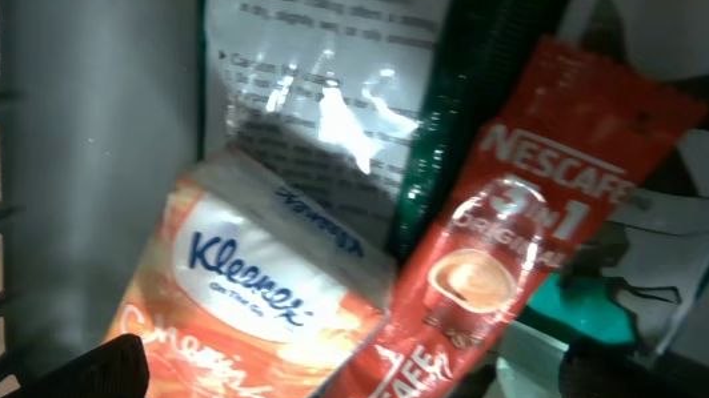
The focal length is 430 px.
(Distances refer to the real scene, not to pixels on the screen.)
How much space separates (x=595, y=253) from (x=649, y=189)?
0.018 metres

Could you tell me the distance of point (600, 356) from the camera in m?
0.083

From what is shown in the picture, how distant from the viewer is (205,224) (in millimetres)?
90

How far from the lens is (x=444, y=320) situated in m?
0.101

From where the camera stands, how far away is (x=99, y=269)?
0.467 ft

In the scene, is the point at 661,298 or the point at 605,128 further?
the point at 661,298

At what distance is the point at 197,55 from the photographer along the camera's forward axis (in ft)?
0.335

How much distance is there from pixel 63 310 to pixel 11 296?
20 millimetres

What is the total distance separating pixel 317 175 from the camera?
0.346 ft

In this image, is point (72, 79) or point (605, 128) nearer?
point (605, 128)

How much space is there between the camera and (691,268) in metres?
0.100

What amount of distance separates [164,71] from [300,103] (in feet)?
0.121

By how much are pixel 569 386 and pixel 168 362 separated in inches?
3.67

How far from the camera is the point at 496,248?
0.090 meters

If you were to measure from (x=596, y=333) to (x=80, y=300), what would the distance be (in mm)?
163

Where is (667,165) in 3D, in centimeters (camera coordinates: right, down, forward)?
(6.3, -0.7, 8.7)

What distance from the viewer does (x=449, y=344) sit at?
0.103 meters

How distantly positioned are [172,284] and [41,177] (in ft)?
0.186

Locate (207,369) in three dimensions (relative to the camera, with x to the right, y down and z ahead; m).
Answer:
(-0.036, 0.041, 0.103)

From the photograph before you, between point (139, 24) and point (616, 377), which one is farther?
point (139, 24)

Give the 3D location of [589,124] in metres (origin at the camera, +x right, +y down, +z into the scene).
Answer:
(0.043, -0.014, 0.079)
